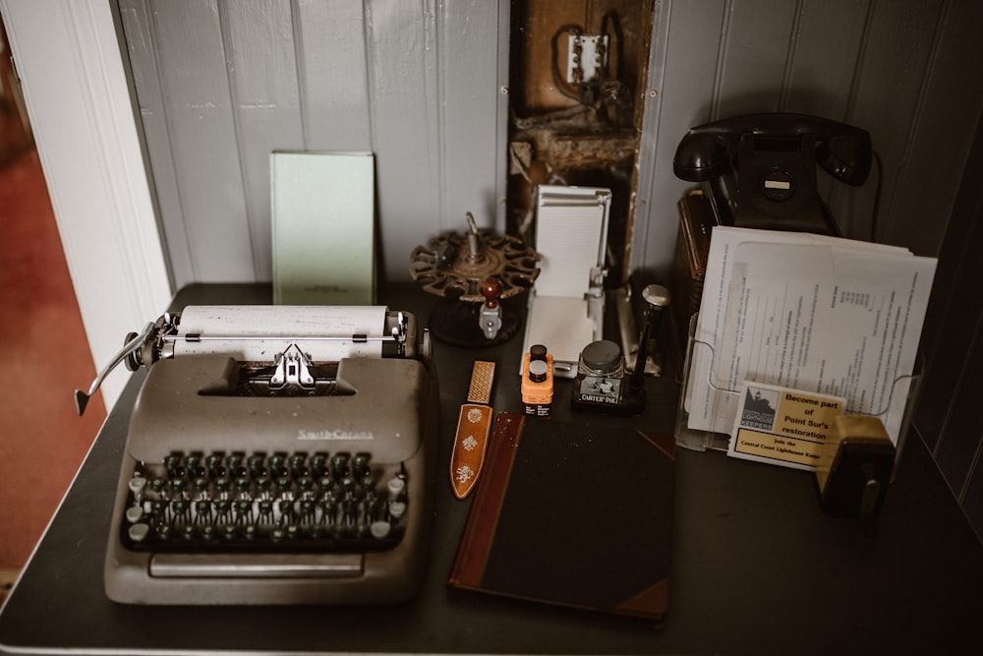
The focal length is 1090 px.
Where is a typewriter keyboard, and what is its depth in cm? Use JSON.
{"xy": [265, 504], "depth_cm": 99.4}
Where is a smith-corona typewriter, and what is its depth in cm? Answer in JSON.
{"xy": [273, 456], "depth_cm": 99.6}
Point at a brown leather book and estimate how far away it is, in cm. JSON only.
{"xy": [572, 518], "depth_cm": 102.7}
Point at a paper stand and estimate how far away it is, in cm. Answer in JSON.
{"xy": [722, 440], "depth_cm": 113.4}
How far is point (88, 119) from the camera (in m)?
1.282
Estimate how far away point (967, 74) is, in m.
1.210
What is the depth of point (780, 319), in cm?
106.4
